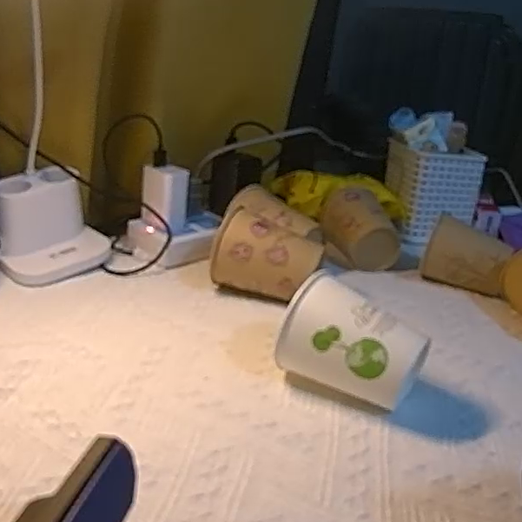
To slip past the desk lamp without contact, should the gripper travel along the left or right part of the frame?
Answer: right
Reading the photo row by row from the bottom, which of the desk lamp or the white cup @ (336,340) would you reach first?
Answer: the white cup
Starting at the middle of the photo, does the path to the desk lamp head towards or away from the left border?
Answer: towards
